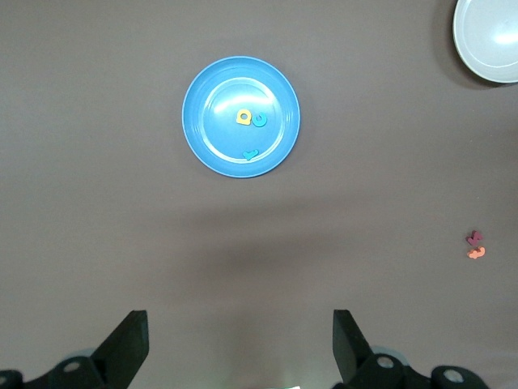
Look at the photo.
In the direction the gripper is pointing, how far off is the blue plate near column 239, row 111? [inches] 15.3 in more.
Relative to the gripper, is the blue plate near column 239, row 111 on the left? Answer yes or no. Yes
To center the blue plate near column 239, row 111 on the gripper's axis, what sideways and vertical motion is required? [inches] Move the gripper 1.1 in to the left and 6.9 in up.
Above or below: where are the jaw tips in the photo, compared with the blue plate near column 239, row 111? The jaw tips appear below the blue plate near column 239, row 111 in the photo.
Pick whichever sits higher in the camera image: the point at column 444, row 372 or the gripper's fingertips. In the camera image, the gripper's fingertips appear higher than the point at column 444, row 372.
